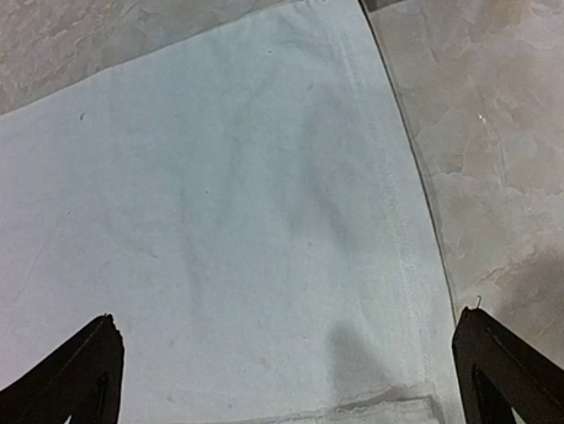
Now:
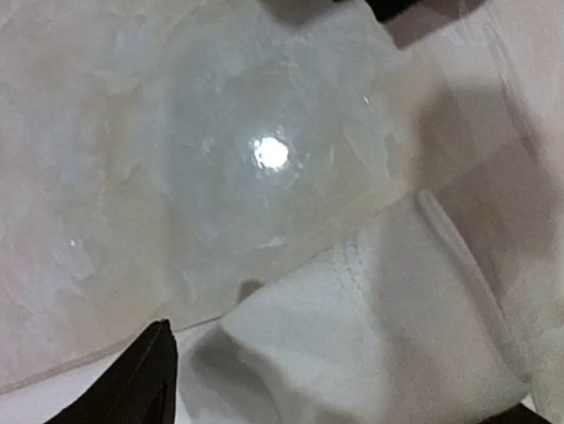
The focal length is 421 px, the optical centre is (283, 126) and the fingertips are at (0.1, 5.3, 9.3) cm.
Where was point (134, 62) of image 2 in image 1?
[237, 7]
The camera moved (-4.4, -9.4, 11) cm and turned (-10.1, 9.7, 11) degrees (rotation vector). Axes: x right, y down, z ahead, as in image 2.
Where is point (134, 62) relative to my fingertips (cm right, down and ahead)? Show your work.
Same point in image 1: (237, 7)
Lens distortion: small
Without the rotation = (237, 7) rotated by (10.1, -9.7, -11) degrees = (125, -65)
Disparity in y = -65 - 62 = -127 px
Pixels from centre = -65 - 126 = -191 px
Depth = (focal length × move down - pixels from centre × move ahead) / disparity = (421 × (-9.4) - (-191) × 11) / (-127) = (-3957.4 - (-2101)) / (-127) = -1856.4 / (-127) = 14.6 cm
Right of the camera ≈ -5.4 cm
Down from the camera ≈ -2.3 cm
Offset = (right, down, depth) - fingertips = (-5.4, -2.3, 14.6) - (0.1, 5.3, 9.3) = (-5.5, -7.6, 5.3) cm
Between the fingers? no
